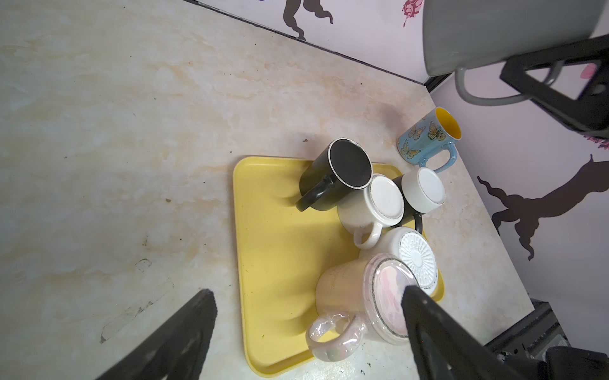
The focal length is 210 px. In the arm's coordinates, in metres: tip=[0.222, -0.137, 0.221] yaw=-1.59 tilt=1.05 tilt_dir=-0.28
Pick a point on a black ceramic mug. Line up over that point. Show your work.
Black ceramic mug: pixel (419, 184)
Spot straight below the gripper: (235, 310)
Error right in the picture ≈ 0.256 m
Error up in the picture ≈ 0.169 m
Picture right, in the arm's axes = (cos(yaw), sin(yaw)) = (cos(-1.59), sin(-1.59)) = (-0.019, -1.000)
Picture up, in the arm's axes = (-sin(yaw), cos(yaw)) = (1.000, -0.019)
Move = error right · picture right + error up · picture up = 0.256 · (-0.019, -1.000) + 0.169 · (1.000, -0.019) = (0.164, -0.259) m
Target = tip + move = (0.222, -0.137) + (0.164, -0.259) = (0.386, -0.396) m
Distance to move = √(0.164² + (-0.259)²) = 0.307 m
Lined up to begin with (within 0.02 m)? 0.307 ≥ 0.02, so no
